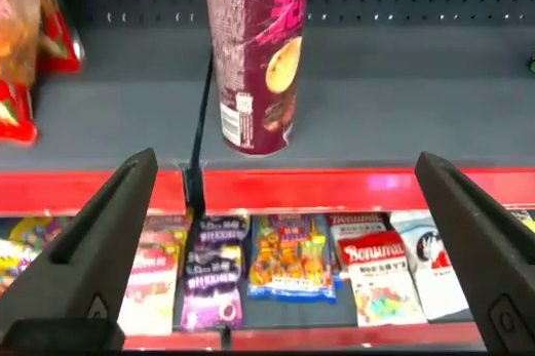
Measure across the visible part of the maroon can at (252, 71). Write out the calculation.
True size ≈ 6.3 cm
Opposite edges: (215, 71), (298, 71)
Size in the image = 298 - 215 = 83 px
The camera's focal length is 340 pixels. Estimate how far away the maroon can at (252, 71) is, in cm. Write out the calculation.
Distance from the camera = focal length · true size / size in the image = 340 · 6.3 / 83 = 25.8 cm
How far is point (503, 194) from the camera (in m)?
0.298
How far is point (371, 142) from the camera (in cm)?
31.5
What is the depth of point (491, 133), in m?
0.328
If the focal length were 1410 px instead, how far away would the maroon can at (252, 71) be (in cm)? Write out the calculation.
Distance from the camera = focal length · true size / size in the image = 1410 · 6.3 / 83 = 107.0 cm
